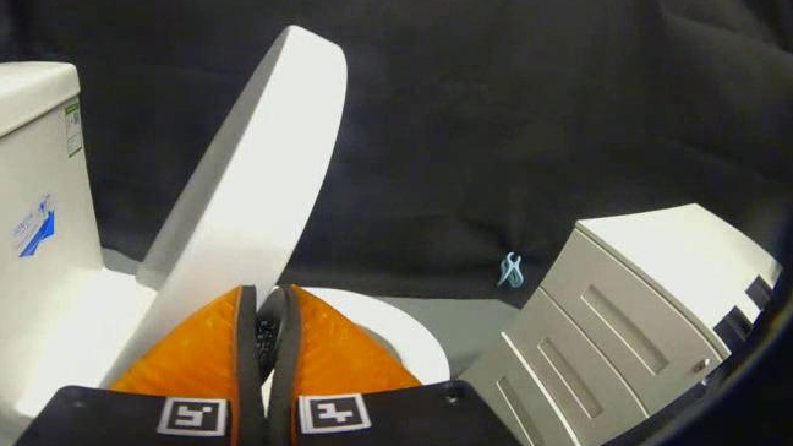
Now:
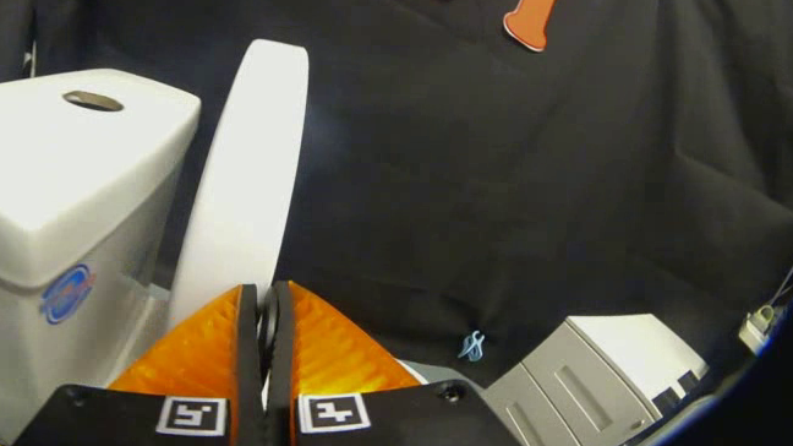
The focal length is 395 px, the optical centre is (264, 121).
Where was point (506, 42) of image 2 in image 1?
out of view
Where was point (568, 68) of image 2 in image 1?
out of view
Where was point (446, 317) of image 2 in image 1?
[473, 243]
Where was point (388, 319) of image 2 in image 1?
[411, 257]
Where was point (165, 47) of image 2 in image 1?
[96, 34]
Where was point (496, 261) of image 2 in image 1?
[505, 169]
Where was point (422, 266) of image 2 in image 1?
[426, 189]
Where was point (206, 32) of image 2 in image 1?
[128, 11]
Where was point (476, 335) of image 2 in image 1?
[511, 257]
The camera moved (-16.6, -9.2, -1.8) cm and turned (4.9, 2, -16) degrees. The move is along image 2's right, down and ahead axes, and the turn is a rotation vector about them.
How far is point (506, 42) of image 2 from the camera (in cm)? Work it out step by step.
Match in image 1: out of view, so can't triangulate
Depth by eye: about 100.8 cm
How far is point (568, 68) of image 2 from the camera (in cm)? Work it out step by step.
Match in image 1: out of view, so can't triangulate
Depth by eye: about 100.9 cm
